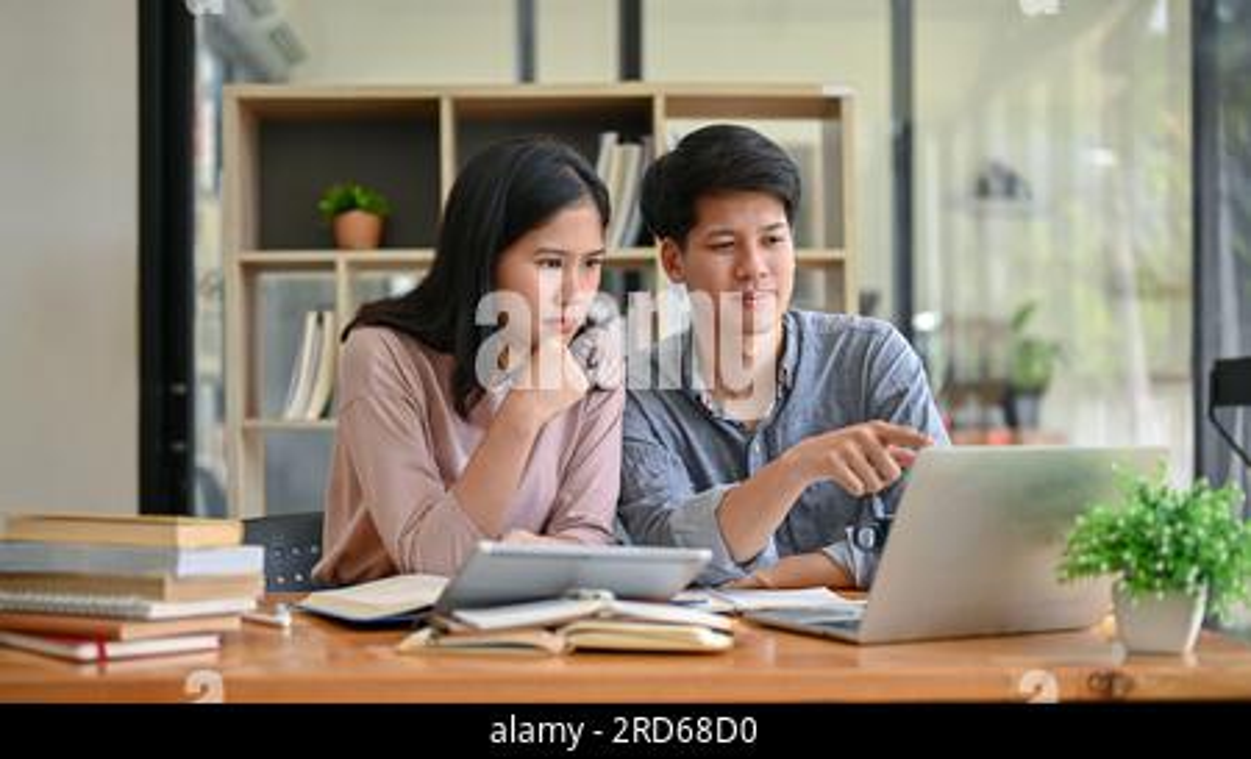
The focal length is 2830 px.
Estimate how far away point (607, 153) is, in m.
4.366
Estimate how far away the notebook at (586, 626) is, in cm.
226.8
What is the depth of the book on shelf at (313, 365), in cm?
447.0
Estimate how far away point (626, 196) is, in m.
4.366
